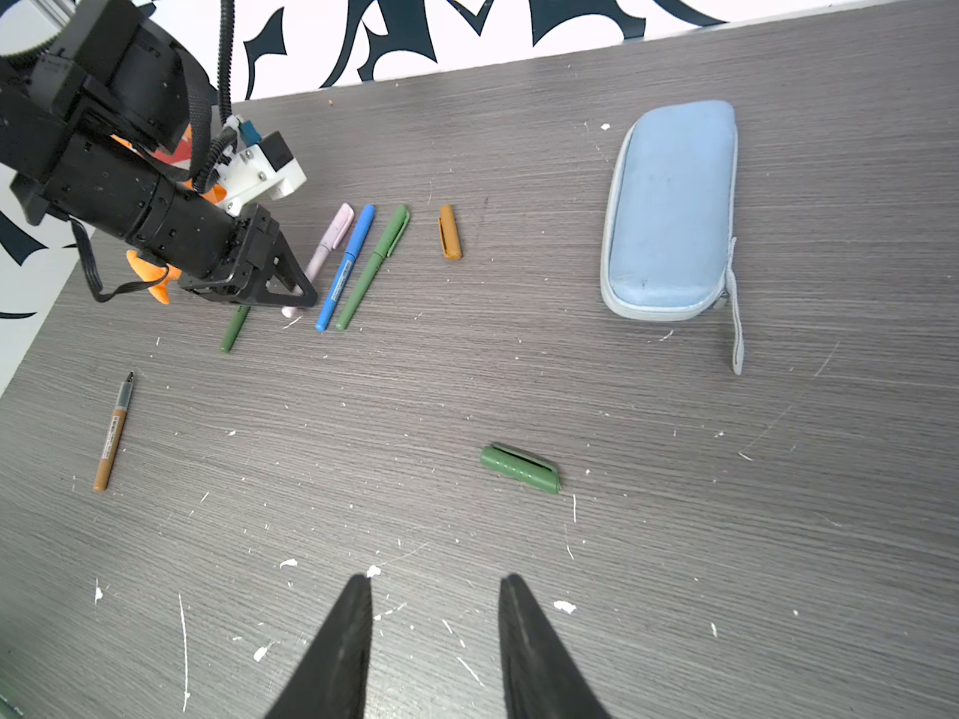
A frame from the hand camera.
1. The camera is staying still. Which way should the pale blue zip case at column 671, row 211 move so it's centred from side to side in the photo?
left
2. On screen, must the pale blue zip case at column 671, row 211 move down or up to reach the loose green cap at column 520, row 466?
down
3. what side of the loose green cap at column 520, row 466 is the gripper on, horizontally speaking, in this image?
left
